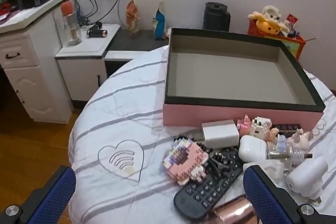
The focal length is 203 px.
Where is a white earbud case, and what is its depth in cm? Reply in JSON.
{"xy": [253, 148], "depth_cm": 25.0}
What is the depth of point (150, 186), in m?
0.24
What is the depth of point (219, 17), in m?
1.00
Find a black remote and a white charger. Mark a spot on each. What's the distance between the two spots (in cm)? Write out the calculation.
Black remote: pixel (206, 188), depth ≈ 22.7 cm
White charger: pixel (220, 135), depth ≈ 26.9 cm
Gap in the image plane ≈ 6.6 cm
Depth gap = 26.9 - 22.7 = 4.2 cm
Distance = √(gap in the image plane² + depth gap²) = √(6.6² + 4.2²) = 7.8 cm
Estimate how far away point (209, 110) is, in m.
0.29
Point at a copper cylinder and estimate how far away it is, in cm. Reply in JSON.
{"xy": [233, 219], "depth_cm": 17.5}
